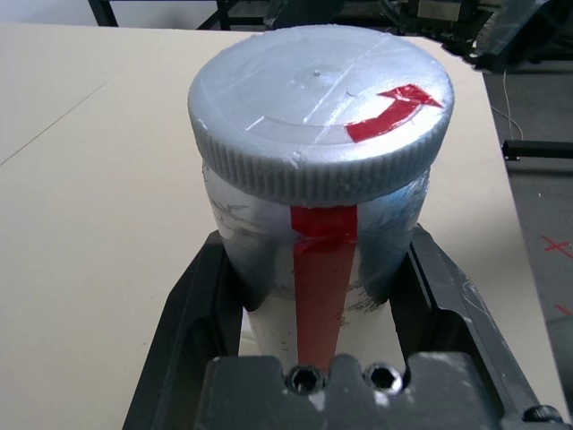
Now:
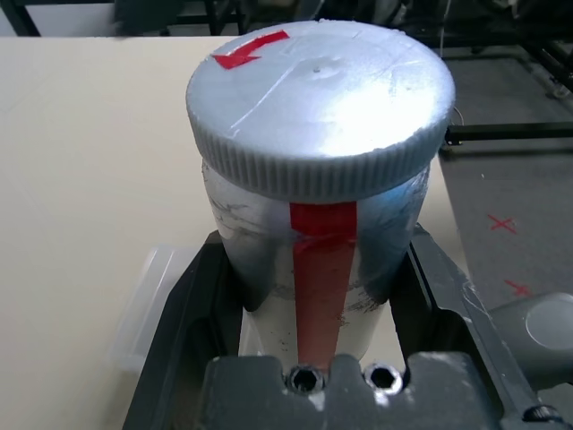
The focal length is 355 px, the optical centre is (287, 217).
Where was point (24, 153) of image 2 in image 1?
[105, 123]
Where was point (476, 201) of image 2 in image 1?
[529, 220]
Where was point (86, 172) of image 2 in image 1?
[158, 144]
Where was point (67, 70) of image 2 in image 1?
[145, 53]
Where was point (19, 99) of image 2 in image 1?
[102, 76]
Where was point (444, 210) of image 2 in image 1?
[508, 209]
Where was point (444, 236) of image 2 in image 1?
[507, 233]
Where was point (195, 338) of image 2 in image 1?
on the gripper
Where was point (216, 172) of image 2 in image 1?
on the gripper
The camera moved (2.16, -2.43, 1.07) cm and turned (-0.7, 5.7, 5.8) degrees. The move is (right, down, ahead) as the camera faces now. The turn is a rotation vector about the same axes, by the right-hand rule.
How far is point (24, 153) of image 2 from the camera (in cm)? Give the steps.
Match in image 1: (105, 123)
Lens distortion: small
Corrected for the turn = (105, 123) rotated by (0.7, -5.7, -5.8) degrees = (48, 134)
Disparity in x = 48 - 24 = 24 px
Pixels from centre = 48 - 287 = -239 px
Depth = (focal length * move right - pixels from centre * move ahead) / disparity = (355 * 2.16 - (-239) * 1.07) / 24 = (766.8 - (-255.73)) / 24 = 1022.53 / 24 = 42.6 cm
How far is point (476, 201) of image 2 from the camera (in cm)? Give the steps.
Match in image 1: (529, 220)
Lens distortion: small
Corrected for the turn = (529, 220) rotated by (0.7, -5.7, -5.8) degrees = (479, 194)
Disparity in y = 194 - 201 = -7 px, too small to triangulate
Depth ~ 126.6 cm
